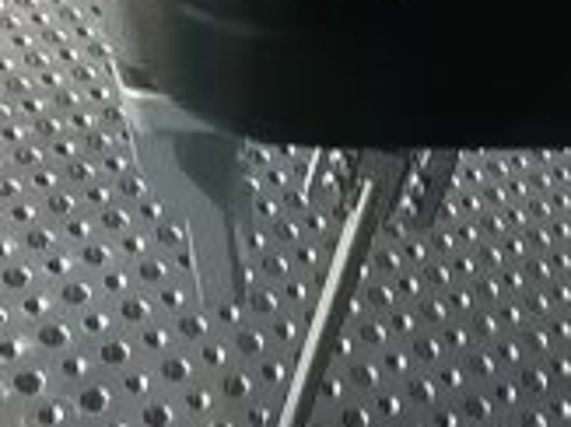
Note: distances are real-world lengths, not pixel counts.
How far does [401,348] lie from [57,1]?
9.20 inches

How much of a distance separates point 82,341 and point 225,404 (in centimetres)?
5.1

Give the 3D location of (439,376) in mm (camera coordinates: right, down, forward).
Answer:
(53, 56, 363)

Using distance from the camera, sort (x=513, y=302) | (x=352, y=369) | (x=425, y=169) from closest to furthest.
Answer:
(x=425, y=169)
(x=352, y=369)
(x=513, y=302)

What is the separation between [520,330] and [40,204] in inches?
7.10

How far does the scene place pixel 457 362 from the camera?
370mm

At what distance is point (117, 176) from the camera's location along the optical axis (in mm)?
407

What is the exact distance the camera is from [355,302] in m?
0.382

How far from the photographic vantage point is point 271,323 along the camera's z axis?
0.366 meters

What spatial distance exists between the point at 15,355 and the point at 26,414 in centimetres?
2.4

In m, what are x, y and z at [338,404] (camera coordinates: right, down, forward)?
(0.017, 0.062, 0.345)

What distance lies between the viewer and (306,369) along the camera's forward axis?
29.7cm

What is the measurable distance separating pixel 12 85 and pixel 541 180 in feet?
0.745

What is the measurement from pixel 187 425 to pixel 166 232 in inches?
3.44

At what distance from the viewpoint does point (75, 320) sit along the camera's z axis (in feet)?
1.150

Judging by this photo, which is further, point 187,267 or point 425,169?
point 187,267

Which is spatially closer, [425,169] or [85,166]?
[425,169]

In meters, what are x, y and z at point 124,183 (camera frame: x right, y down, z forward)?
(-0.061, -0.011, 0.407)

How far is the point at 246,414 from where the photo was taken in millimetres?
335

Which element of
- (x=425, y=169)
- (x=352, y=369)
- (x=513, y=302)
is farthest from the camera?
(x=513, y=302)

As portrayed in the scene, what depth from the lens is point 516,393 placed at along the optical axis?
1.194 ft

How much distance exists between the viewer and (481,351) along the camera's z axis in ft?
1.234

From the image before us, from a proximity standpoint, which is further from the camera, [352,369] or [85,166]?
[85,166]
